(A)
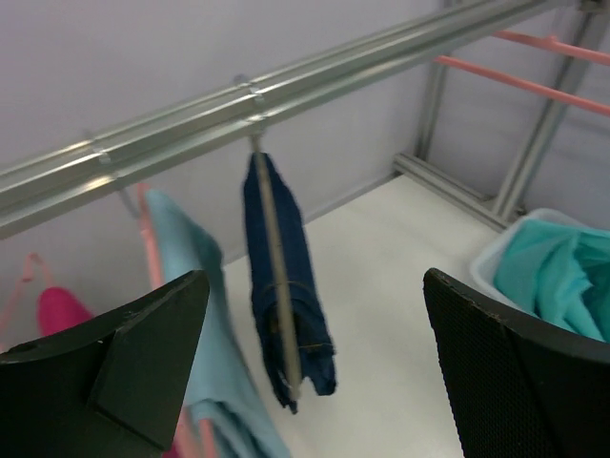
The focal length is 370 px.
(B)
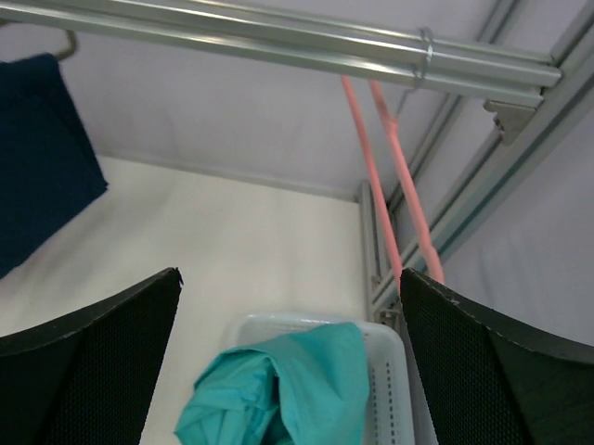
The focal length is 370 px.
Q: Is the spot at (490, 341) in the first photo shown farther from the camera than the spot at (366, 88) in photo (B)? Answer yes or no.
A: no
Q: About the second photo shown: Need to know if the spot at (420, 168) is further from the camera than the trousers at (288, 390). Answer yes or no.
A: yes
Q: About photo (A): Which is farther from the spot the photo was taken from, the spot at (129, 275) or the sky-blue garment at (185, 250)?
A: the spot at (129, 275)
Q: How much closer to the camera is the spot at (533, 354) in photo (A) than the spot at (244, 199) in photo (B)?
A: 737 mm
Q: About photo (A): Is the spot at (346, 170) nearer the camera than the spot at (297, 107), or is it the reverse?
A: the spot at (297, 107)
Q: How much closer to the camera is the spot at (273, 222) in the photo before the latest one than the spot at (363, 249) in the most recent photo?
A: 470 mm
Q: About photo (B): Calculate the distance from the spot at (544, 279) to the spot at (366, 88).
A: 432 mm
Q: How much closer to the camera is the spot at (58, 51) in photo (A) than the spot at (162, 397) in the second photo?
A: 125 mm
